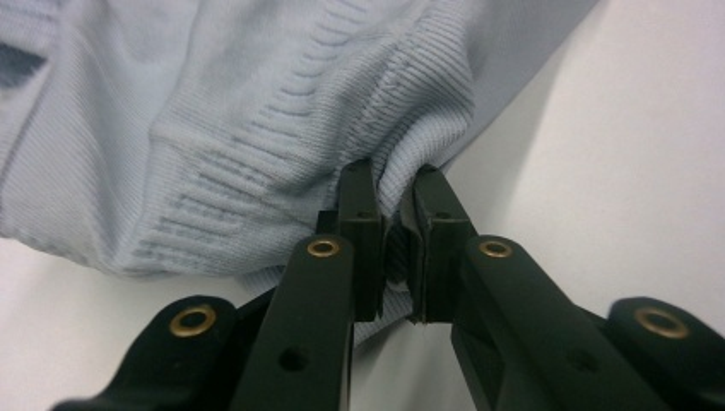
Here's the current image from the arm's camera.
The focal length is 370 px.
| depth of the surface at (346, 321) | 0.059 meters |
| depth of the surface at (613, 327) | 0.061 meters |
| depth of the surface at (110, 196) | 0.126 meters |
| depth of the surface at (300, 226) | 0.121 meters |
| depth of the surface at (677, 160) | 0.130 meters |
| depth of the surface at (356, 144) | 0.115 meters |
